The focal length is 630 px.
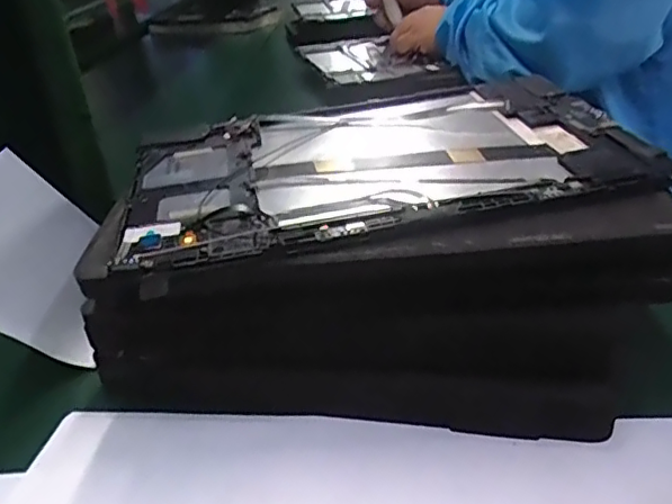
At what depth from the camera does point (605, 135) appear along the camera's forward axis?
0.979ft

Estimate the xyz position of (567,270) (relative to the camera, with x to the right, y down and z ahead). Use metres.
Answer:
(0.092, 0.007, 0.248)

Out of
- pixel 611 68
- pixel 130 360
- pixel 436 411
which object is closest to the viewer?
pixel 436 411

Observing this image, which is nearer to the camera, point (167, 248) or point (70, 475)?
point (167, 248)

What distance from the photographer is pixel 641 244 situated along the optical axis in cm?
23.9

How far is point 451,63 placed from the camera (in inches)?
28.83

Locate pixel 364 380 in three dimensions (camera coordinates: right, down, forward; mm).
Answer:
(12, 57, 277)

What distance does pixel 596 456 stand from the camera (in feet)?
0.842

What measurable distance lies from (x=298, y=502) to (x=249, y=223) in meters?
0.113

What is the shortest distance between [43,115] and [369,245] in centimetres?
18.0

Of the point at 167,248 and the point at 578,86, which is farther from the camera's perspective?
the point at 578,86

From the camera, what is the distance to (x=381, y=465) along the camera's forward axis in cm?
26.5

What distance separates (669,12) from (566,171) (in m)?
0.450

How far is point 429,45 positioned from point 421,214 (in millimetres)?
563

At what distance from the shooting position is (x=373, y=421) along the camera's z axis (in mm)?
287

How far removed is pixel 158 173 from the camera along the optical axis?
1.050 ft

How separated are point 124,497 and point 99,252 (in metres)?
0.100

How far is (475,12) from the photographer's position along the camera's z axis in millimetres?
698

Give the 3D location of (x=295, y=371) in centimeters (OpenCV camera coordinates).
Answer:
(-1.8, 5.4, 28.7)

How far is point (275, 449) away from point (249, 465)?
13 mm

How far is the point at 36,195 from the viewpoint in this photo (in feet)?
1.016

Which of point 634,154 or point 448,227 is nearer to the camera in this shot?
point 448,227

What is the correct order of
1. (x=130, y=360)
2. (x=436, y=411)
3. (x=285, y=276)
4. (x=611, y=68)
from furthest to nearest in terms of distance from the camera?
(x=611, y=68) > (x=130, y=360) > (x=436, y=411) > (x=285, y=276)
